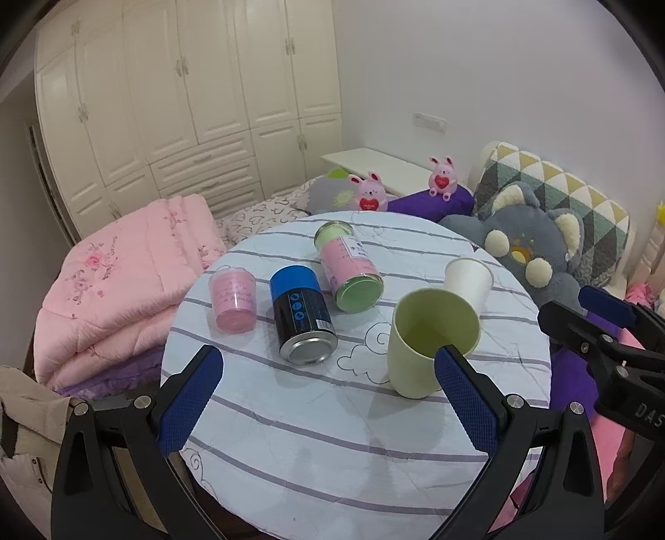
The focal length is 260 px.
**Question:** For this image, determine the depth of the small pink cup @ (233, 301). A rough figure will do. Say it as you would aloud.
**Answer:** thirty centimetres

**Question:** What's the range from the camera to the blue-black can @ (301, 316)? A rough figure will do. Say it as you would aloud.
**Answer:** twenty-seven centimetres

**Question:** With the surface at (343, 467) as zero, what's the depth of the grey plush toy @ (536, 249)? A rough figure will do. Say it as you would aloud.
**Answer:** forty-one centimetres

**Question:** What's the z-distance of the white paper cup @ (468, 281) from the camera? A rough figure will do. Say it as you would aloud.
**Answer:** twenty-eight centimetres

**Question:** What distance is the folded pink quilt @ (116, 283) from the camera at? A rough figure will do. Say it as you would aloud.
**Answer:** sixty-seven centimetres

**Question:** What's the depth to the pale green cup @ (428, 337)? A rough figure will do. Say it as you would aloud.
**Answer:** twenty-five centimetres

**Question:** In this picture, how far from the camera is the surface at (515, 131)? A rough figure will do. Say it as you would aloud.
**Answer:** seventy-seven centimetres

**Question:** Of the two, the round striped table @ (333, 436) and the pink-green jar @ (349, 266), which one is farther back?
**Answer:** the pink-green jar

